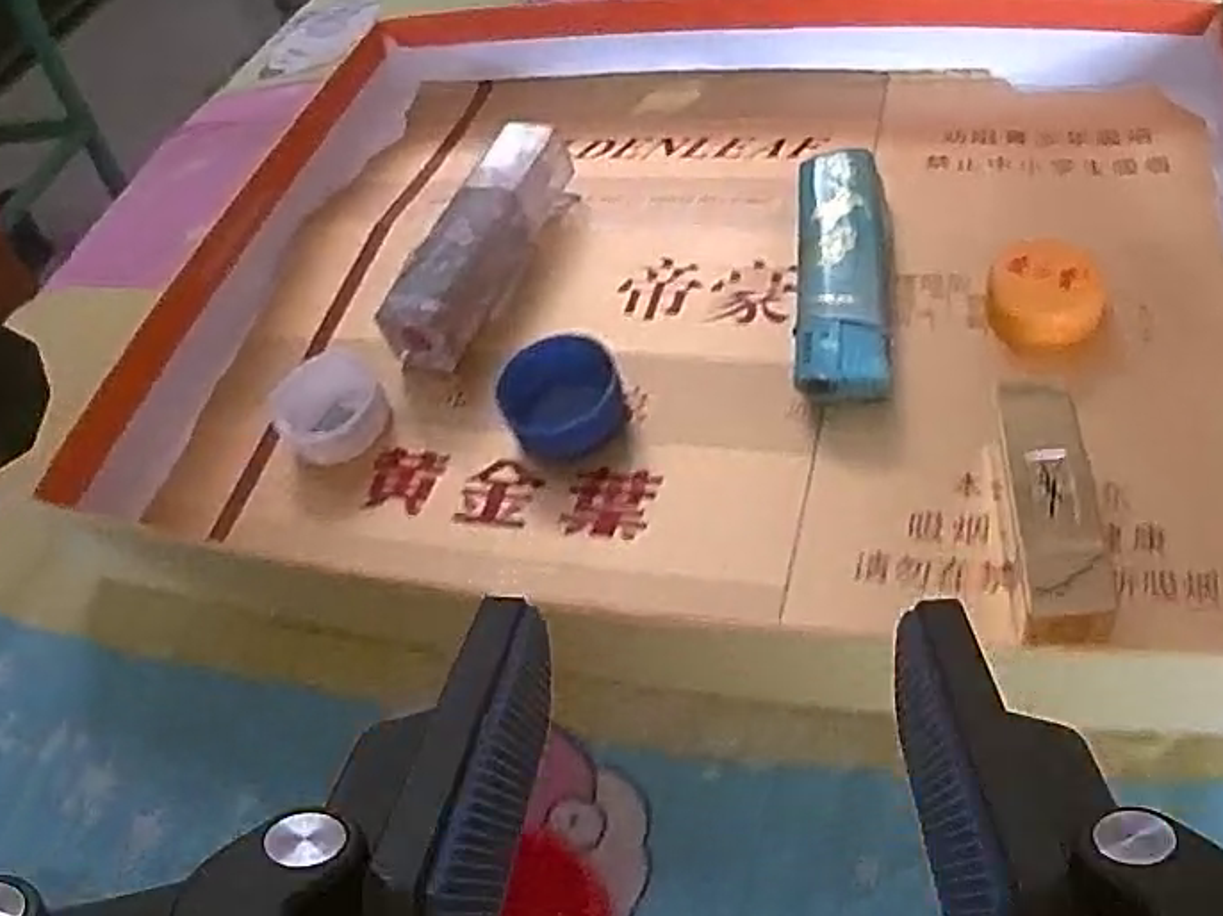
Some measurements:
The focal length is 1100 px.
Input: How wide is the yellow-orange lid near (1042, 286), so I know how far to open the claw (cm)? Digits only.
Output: 2.8
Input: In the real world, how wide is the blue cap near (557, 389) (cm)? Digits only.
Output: 2.9
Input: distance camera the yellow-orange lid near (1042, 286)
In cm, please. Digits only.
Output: 25.9
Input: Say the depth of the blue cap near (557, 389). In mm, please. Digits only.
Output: 266
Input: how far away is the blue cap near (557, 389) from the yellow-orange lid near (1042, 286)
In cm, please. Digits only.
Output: 12.0
